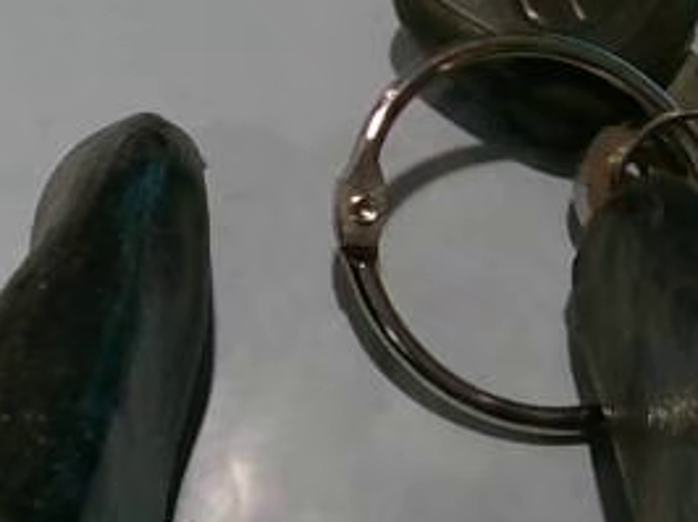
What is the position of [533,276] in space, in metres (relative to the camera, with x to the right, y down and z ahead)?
(0.020, 0.001, 0.115)

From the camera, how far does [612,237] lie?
0.103 m

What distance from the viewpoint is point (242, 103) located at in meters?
0.122

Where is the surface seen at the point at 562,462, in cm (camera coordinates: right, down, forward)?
(2.0, 1.9, 10.2)

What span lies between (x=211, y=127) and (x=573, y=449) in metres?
0.052

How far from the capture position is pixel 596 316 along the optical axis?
10.6 centimetres

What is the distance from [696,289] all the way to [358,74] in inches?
2.23

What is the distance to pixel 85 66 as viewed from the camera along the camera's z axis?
12.0 cm

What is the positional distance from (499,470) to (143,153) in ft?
0.147

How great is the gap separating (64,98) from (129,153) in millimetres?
22

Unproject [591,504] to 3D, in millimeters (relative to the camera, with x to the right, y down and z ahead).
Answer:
(22, 22, 100)

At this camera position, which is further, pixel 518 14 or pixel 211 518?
pixel 518 14

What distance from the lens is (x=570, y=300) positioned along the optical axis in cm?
11.4

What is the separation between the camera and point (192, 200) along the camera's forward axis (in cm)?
10.4

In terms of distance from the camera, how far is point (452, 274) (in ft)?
0.373

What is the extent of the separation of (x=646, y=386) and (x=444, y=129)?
4.3 cm

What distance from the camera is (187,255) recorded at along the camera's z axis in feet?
0.336

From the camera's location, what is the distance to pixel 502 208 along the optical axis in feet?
0.393

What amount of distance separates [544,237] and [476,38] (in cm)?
2.3
